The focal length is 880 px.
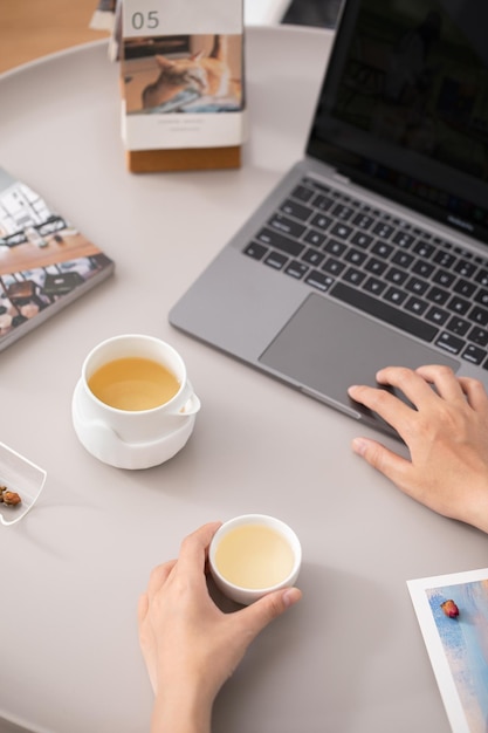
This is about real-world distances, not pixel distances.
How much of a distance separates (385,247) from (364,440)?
272mm

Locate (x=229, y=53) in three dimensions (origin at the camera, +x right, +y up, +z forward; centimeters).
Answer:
(-2, 38, 108)

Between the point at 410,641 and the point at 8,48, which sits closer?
the point at 410,641

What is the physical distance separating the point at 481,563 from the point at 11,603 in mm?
456

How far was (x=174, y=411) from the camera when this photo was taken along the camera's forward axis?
854 millimetres

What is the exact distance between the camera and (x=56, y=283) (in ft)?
3.32

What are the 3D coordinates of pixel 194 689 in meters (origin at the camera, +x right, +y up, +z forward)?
(-0.04, -0.27, 0.74)

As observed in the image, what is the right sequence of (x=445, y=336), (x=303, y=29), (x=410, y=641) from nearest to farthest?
1. (x=410, y=641)
2. (x=445, y=336)
3. (x=303, y=29)

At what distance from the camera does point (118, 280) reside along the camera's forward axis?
1057mm

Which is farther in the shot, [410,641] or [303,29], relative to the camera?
[303,29]

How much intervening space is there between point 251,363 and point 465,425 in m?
0.24

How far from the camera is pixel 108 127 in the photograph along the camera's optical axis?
121 cm

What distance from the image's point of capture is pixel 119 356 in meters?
0.91

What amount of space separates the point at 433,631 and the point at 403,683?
57mm

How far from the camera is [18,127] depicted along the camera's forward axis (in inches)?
47.3

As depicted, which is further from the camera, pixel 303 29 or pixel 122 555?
pixel 303 29

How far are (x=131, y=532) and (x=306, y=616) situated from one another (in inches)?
7.4

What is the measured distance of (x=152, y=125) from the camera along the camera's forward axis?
111 centimetres

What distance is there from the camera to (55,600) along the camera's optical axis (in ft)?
2.68

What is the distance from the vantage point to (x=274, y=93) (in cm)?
128

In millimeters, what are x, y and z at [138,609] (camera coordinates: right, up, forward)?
(-97, -223, 809)

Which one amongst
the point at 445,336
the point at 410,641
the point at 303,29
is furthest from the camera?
the point at 303,29

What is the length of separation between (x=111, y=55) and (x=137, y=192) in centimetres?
26
